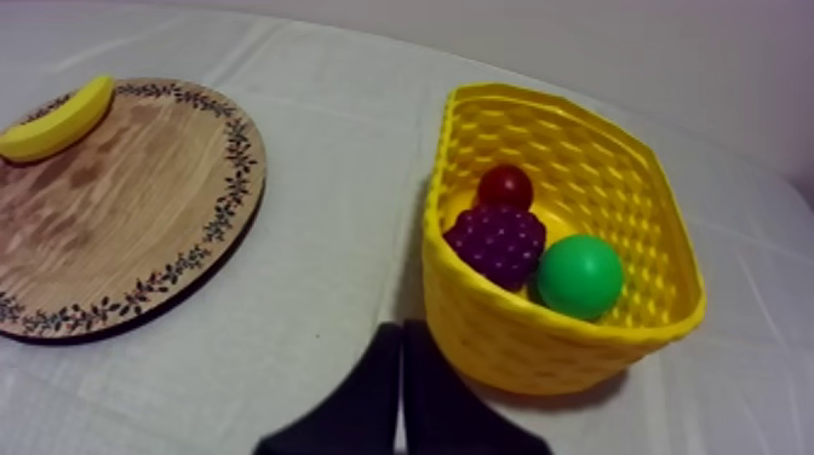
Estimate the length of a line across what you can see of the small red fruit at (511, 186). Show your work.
Physical size ≈ 4.4 cm
Edge pixels: (479, 184), (532, 188)
Size in pixels = √((532 - 479)² + (188 - 184)²) = 53 px
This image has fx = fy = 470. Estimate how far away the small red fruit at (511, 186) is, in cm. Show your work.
Depth = focal length × physical size / size in pixels = 470 × 4.4 / 53 = 39.0 cm
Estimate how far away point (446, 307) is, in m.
0.248
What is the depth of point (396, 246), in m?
0.360
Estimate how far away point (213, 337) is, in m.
0.274
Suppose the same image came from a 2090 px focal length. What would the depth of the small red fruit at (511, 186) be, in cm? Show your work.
Depth = focal length × physical size / size in pixels = 2090 × 4.4 / 53 = 173.5 cm
